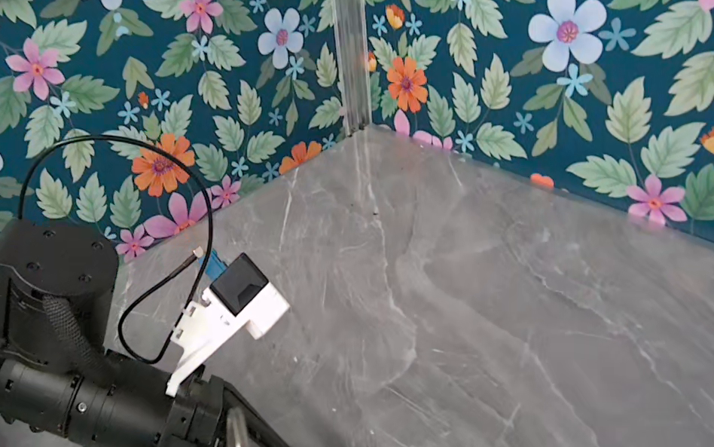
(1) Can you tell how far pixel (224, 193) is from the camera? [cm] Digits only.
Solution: 84.9
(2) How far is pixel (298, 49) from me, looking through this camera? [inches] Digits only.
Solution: 33.6
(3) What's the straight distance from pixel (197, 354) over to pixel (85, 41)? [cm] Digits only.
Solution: 50.6
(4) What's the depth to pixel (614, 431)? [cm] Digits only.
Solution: 45.7
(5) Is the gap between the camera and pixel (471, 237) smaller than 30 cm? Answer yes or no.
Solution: no
